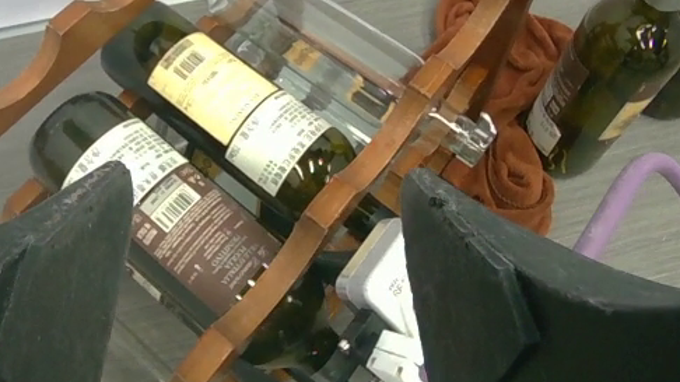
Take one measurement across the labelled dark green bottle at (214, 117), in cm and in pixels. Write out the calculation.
True size ≈ 7.0 cm
Endpoints: (191, 145), (256, 71)
Size in the image = √((256 - 191)² + (145 - 71)²) = 98 px
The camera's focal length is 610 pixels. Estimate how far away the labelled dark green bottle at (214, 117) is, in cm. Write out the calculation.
Distance from the camera = focal length · true size / size in the image = 610 · 7.0 / 98 = 43.6 cm
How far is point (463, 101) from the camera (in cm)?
46.6
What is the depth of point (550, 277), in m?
0.08
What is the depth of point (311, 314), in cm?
35.4
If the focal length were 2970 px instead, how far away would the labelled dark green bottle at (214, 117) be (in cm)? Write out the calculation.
Distance from the camera = focal length · true size / size in the image = 2970 · 7.0 / 98 = 212.1 cm
